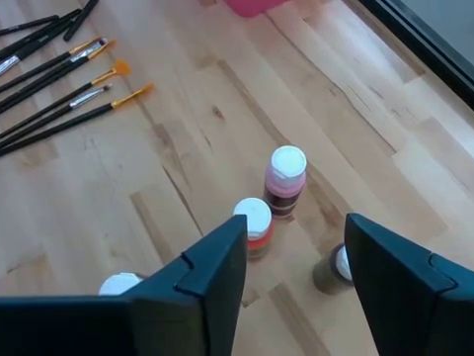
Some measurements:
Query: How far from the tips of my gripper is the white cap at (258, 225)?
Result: 11.5 cm
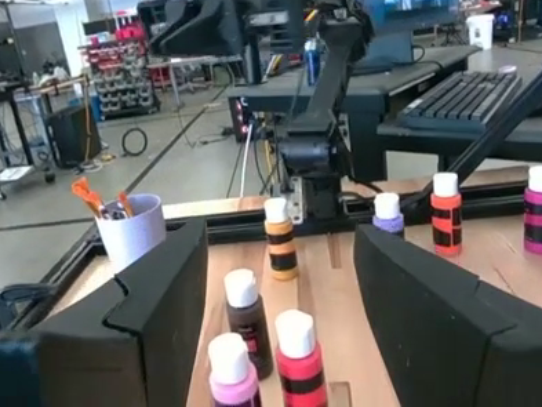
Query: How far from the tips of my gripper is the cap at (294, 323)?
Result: 23.0 cm
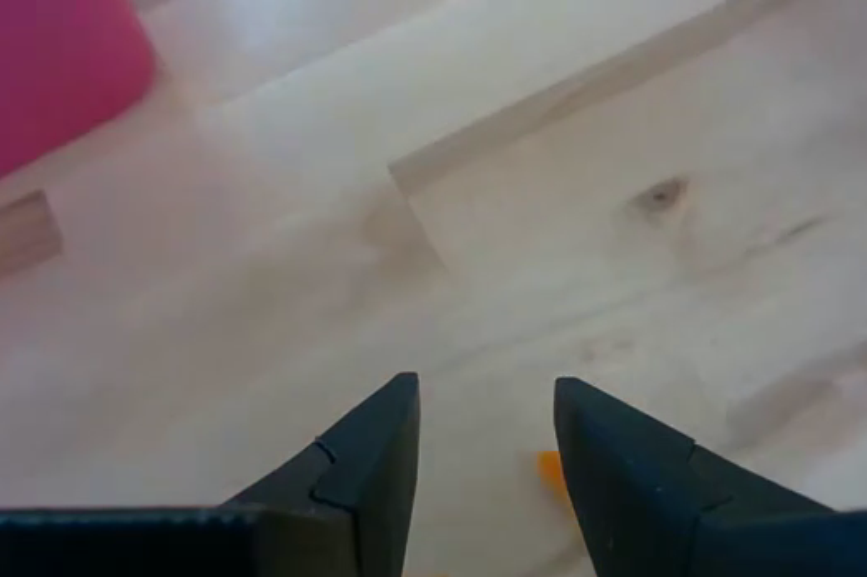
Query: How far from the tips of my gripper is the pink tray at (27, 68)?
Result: 14.5 cm
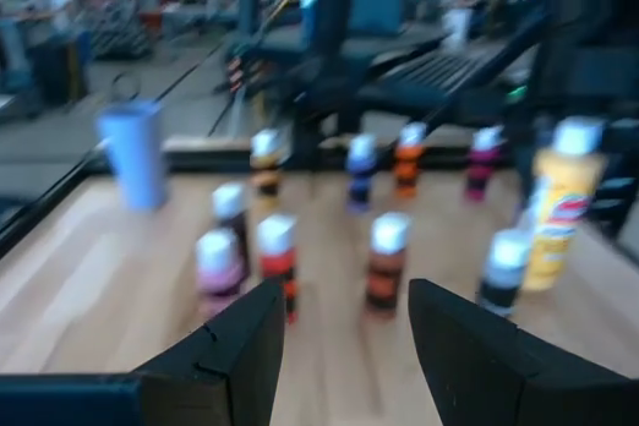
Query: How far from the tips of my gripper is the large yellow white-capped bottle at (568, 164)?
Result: 30.0 cm
